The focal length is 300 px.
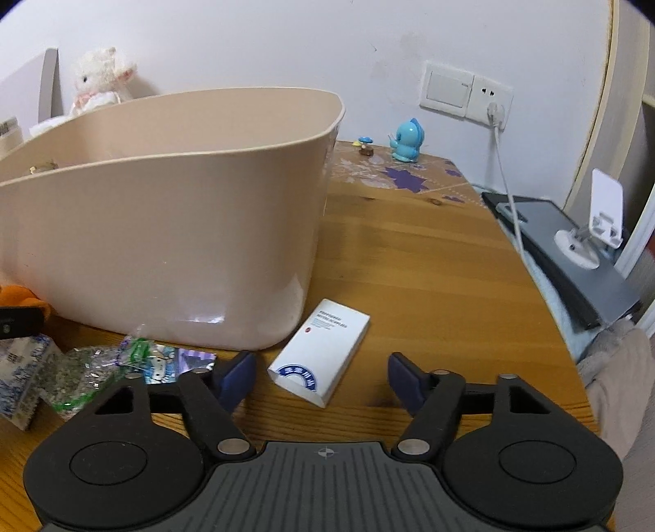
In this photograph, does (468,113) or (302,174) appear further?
(468,113)

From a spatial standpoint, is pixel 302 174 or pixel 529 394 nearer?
pixel 529 394

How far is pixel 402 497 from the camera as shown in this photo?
4.3 centimetres

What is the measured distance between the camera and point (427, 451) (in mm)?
56

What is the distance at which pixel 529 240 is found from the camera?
0.395 m

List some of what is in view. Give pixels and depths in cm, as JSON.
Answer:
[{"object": "white box", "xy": [323, 351], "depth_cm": 15.9}]

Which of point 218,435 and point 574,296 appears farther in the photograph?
point 574,296

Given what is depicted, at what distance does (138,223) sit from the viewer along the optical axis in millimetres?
94

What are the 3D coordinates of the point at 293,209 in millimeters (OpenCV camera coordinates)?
(-13, -28, 109)

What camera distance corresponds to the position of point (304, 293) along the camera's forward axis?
0.528ft

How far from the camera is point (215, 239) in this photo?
0.102 metres

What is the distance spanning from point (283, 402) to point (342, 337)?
48 millimetres

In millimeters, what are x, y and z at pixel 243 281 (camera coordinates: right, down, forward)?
(-34, -2, 121)

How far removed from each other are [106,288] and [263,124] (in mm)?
200

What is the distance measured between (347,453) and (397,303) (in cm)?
16.6

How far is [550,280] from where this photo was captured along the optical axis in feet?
1.185

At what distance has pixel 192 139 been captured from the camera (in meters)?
0.256

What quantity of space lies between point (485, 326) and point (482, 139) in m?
0.445
